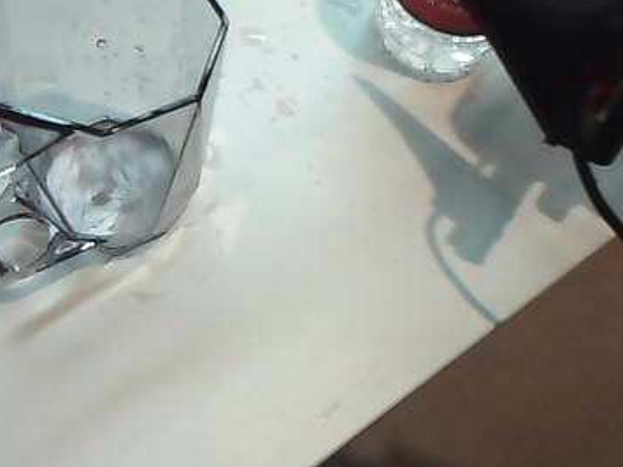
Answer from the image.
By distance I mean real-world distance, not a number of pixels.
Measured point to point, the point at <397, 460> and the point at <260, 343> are 0.813 m apart.
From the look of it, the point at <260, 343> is 0.316 m from the camera.
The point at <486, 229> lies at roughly 0.357 m from the camera.
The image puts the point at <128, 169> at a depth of 0.269 m.
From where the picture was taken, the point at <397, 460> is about 1.073 m away.
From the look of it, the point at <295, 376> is 0.312 m from the camera.
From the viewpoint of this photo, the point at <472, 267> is 0.347 m away.
